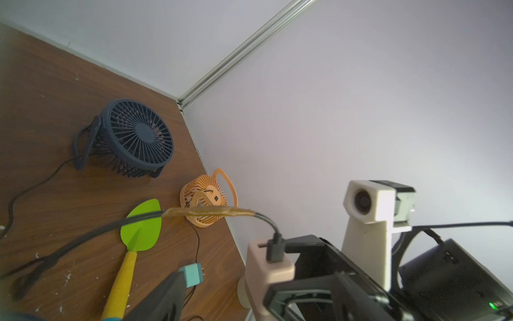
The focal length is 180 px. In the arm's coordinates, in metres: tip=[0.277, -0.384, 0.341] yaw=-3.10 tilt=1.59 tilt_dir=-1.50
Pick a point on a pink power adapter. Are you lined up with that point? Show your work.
Pink power adapter: pixel (264, 275)
Spot straight below the gripper: below the image
Error right in the image ≈ 0.034 m
Error up in the image ≈ 0.028 m
Image right, in the arm's axes = (cos(yaw), sin(yaw)) = (cos(-3.10), sin(-3.10)) = (-0.999, -0.042)
Image up, in the arm's axes = (-sin(yaw), cos(yaw)) = (0.042, -0.999)
Move = error right · image right + error up · image up = 0.034 · (-0.999, -0.042) + 0.028 · (0.042, -0.999) = (-0.033, -0.029) m
Target = tip + move = (0.277, -0.384) + (-0.033, -0.029) = (0.244, -0.413) m
Length of the move = √((-0.033)² + (-0.029)²) = 0.044 m
Lined up (within 0.02 m)? 0.044 ≥ 0.02, so no
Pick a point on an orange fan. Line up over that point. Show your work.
Orange fan: pixel (208, 197)
Spot straight below the gripper: below the image
Error right in the image ≈ 0.056 m
Error up in the image ≈ 0.309 m
Image right, in the arm's axes = (cos(yaw), sin(yaw)) = (cos(-3.10), sin(-3.10)) = (-0.999, -0.042)
Image up, in the arm's axes = (-sin(yaw), cos(yaw)) = (0.042, -0.999)
Move = error right · image right + error up · image up = 0.056 · (-0.999, -0.042) + 0.309 · (0.042, -0.999) = (-0.043, -0.311) m
Target = tip + move = (0.277, -0.384) + (-0.043, -0.311) = (0.234, -0.695) m
Length of the move = √((-0.043)² + (-0.311)²) = 0.314 m
Lined up already (within 0.02 m)? 0.314 ≥ 0.02, so no
